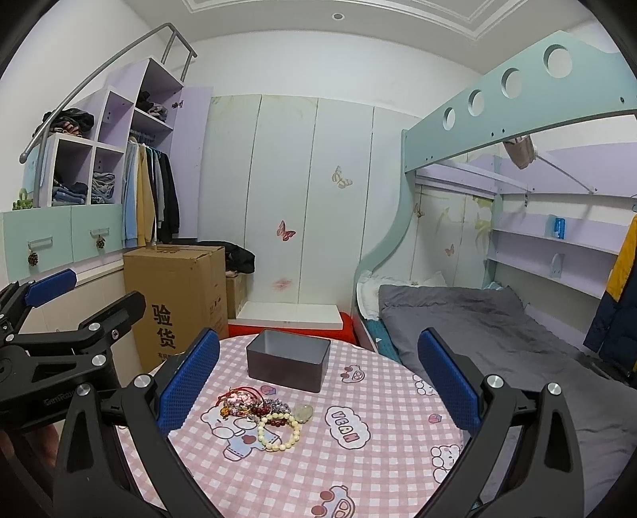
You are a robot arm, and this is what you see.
Prompt: For this image, determine the depth of the spot at (295,207).
Options: 1.58 m | 2.79 m | 0.90 m | 4.93 m
Response: 1.58 m

Prompt: What depth does the camera see the spot at (282,181) at?
Options: 2.84 m | 1.55 m
Response: 1.55 m

Prompt: Estimate the distance from the camera to the spot at (484,163).
Options: 5.10 m | 2.82 m | 1.55 m
Response: 1.55 m

